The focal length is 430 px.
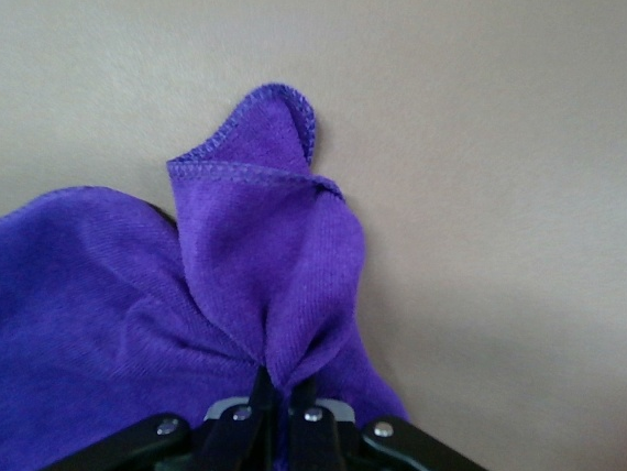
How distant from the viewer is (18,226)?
161 millimetres

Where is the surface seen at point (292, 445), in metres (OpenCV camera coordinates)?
(-0.005, 0.050, 0.103)

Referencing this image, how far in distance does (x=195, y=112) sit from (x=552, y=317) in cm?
16.9

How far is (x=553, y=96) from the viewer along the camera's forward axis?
16.7 cm

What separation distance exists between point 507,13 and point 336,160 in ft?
0.295

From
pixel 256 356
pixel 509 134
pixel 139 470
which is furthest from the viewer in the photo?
pixel 509 134

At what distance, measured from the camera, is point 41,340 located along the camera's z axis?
0.170 meters

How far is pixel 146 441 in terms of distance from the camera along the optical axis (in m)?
0.106

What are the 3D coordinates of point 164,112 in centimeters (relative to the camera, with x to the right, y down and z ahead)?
(-6.2, -5.1, 17.6)

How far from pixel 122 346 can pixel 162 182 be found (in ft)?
0.219

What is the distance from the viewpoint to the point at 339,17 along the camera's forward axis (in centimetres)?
17.0

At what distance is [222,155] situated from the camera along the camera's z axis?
16.1 centimetres

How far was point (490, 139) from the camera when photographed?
0.556ft

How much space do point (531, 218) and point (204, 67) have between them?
147mm

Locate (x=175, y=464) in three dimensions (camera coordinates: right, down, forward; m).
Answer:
(-0.035, 0.057, 0.107)

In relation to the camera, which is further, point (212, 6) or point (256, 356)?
point (212, 6)

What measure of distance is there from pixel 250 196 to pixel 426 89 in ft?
0.273

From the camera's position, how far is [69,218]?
162 millimetres

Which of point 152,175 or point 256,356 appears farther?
point 152,175

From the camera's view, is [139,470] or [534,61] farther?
[534,61]

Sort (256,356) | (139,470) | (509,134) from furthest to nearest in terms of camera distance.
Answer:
(509,134), (256,356), (139,470)

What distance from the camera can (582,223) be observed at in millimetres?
169

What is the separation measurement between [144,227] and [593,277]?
0.179 m
